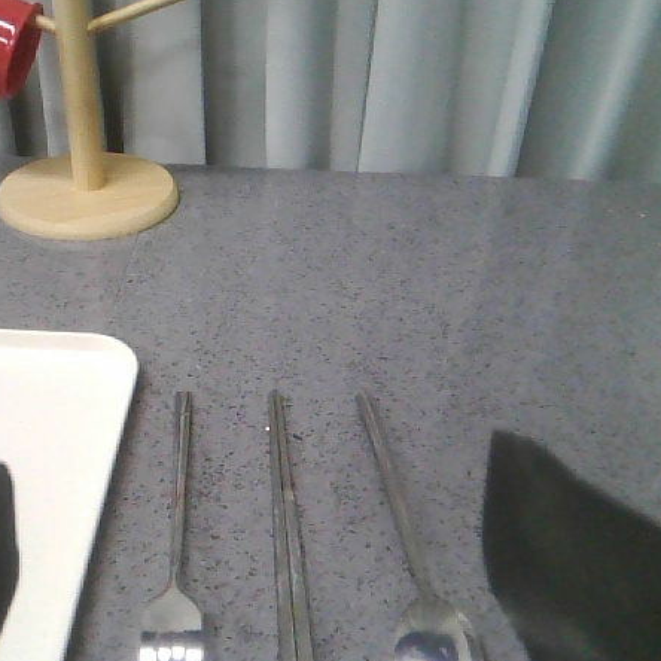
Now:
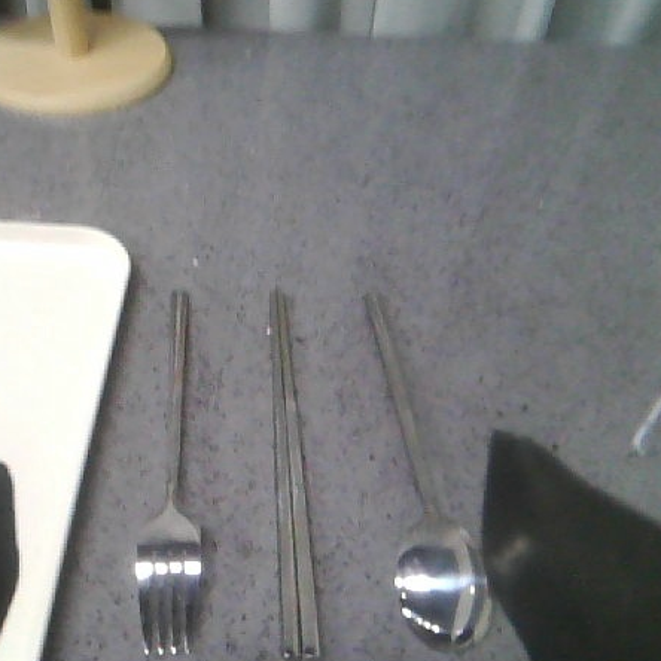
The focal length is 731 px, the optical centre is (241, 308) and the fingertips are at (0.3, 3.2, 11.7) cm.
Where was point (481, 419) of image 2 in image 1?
[471, 510]
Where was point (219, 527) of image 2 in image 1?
[220, 612]
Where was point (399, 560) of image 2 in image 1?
[397, 645]
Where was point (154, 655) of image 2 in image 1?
out of view
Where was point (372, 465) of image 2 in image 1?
[368, 553]
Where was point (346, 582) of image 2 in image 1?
out of view
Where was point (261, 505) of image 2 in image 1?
[261, 591]
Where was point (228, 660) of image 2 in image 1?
out of view
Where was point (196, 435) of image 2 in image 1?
[198, 525]
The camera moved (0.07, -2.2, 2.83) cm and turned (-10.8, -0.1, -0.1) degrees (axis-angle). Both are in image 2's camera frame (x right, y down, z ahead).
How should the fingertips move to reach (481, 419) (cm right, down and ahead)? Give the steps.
Same point in image 1: (471, 510)
Lens distortion: small
With the camera's turn undone = (471, 510) rotated by (10.8, 0.1, 0.1) degrees = (465, 368)
Disparity in y = 368 - 419 = -51 px
Pixels from centre = 368 - 308 = 60 px
Depth = (focal length * move down - pixels from centre * move ahead) / disparity = (731 * (-2.2) - 60 * 2.83) / (-51) = (-1608.2 - 169.8) / (-51) = -1778 / (-51) = 34.9 cm
Right of the camera = (x - centre x) * depth / focal length = (481 - 241) * 34.9 / 731 = 11.5 cm
Down from the camera = (y - centre y) * depth / focal length = (419 - 308) * 34.9 / 731 = 5.3 cm
From the fingertips = (right, down, depth) - fingertips = (11.5, 5.3, 34.9) - (0.3, 3.2, 11.7) = (11.2, 2.1, 23.2) cm
Would the fingertips close on that exact spot? no
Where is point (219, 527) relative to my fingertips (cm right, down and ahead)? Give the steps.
Same point in image 1: (220, 612)
Lens distortion: small
With the camera's turn undone = (220, 612) rotated by (10.8, 0.1, 0.1) degrees = (222, 460)
Disparity in y = 460 - 527 = -67 px
Pixels from centre = 460 - 308 = 152 px
Depth = (focal length * move down - pixels from centre * move ahead) / disparity = (731 * (-2.2) - 152 * 2.83) / (-67) = (-1608.2 - 430.16) / (-67) = -2038.36 / (-67) = 30.4 cm
Right of the camera = (x - centre x) * depth / focal length = (219 - 241) * 30.4 / 731 = -0.9 cm
Down from the camera = (y - centre y) * depth / focal length = (527 - 308) * 30.4 / 731 = 9.1 cm
From the fingertips = (right, down, depth) - fingertips = (-0.9, 9.1, 30.4) - (0.3, 3.2, 11.7) = (-1.2, 5.9, 18.7) cm
Would the fingertips close on that exact spot? no
